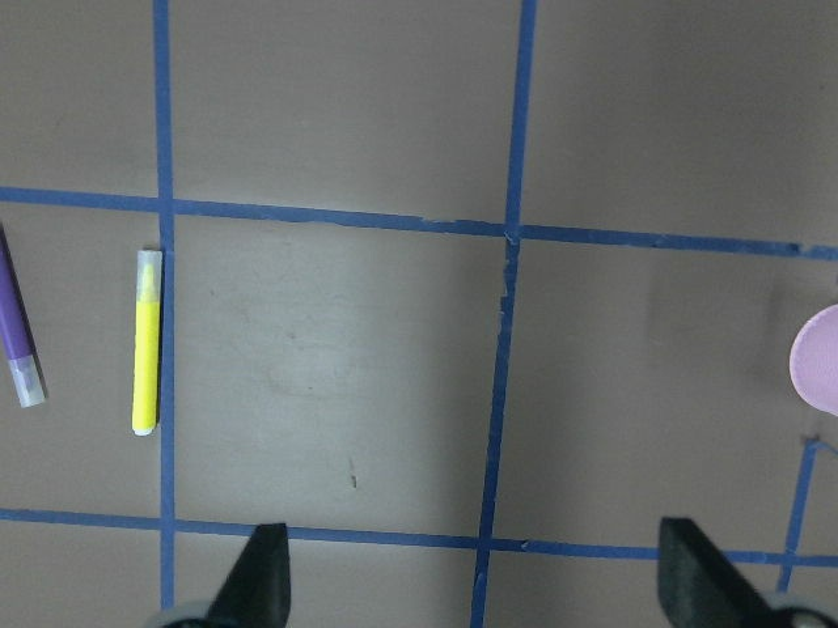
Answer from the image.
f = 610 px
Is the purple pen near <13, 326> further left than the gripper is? Yes
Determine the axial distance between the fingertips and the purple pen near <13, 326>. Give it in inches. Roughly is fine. 10 inches along the approach axis.
